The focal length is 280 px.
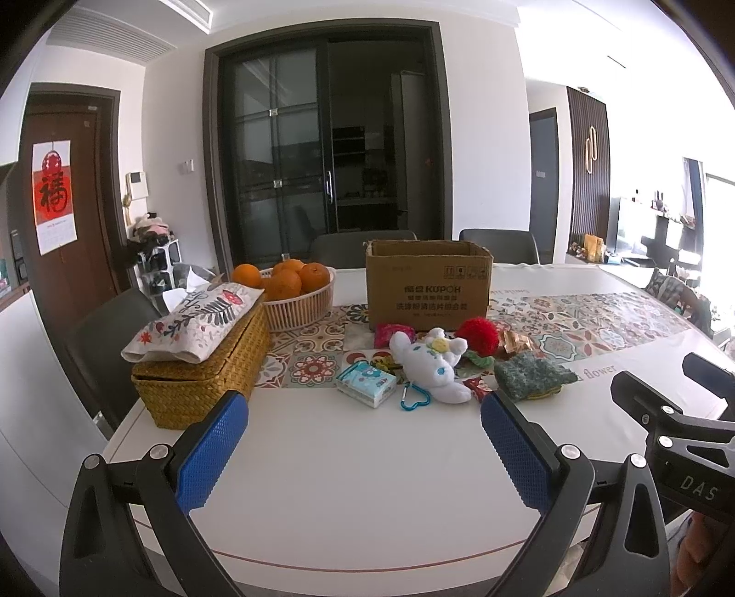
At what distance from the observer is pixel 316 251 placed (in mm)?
946

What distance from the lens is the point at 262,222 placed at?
1.752 m

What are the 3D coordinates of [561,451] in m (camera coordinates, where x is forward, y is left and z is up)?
(0.061, -0.059, -0.041)

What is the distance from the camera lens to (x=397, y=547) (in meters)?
0.192

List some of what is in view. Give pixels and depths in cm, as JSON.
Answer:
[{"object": "white plush dog", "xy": [437, 368], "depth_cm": 37.0}, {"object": "teal carabiner", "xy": [414, 400], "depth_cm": 37.7}, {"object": "red pompom", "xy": [478, 335], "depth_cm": 42.0}, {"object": "wicker box", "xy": [202, 377], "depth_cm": 29.3}, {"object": "open cardboard box", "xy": [427, 285], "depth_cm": 49.6}, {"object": "tissue pack", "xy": [366, 384], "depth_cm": 37.7}]

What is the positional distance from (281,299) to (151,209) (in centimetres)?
186.7

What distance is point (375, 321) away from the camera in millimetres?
537

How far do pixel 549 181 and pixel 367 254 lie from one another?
340.4 cm

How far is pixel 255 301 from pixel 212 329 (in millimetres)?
138

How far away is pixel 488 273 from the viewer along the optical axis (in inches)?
18.71

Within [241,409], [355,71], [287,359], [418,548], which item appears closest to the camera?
[241,409]

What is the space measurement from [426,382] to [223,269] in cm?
179.5

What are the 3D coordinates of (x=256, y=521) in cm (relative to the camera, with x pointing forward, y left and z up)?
(21.5, 11.0, -21.4)

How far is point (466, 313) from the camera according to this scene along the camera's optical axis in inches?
20.22

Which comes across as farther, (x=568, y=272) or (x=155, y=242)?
(x=155, y=242)

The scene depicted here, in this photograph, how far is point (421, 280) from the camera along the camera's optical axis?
1.615ft

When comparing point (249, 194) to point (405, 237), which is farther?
point (249, 194)

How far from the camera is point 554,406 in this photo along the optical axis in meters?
0.328
